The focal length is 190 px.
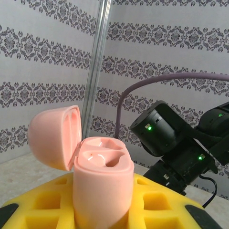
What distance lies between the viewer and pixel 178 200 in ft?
0.228

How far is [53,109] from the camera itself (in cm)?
66.5

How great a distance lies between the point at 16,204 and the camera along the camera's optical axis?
62 mm

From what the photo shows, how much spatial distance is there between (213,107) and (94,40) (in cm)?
52.1

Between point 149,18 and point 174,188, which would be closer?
point 174,188

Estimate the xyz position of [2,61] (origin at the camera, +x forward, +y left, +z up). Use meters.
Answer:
(0.448, 0.281, 0.134)

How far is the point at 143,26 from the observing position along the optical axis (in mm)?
721

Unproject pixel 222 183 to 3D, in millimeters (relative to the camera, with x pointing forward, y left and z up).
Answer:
(671, -372, -238)

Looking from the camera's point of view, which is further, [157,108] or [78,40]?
[78,40]

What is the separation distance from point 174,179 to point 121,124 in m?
0.533

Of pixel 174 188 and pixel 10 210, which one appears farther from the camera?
pixel 174 188

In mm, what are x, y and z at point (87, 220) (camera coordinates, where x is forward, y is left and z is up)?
(60, 9, -35)

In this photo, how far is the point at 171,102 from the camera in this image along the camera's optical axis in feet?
2.345

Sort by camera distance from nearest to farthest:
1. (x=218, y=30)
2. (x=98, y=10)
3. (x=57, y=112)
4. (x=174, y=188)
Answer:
(x=57, y=112) < (x=174, y=188) < (x=218, y=30) < (x=98, y=10)

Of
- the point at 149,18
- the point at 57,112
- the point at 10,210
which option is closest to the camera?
the point at 10,210

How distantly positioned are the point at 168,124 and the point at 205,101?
0.455 metres

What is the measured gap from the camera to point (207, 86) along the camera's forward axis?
2.165ft

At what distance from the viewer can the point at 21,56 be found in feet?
1.620

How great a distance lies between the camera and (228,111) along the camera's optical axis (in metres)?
0.278

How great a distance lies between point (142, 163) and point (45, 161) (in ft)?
2.431

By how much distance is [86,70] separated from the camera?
791mm

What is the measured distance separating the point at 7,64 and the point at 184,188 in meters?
0.484

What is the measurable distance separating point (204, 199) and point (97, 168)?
2.043ft
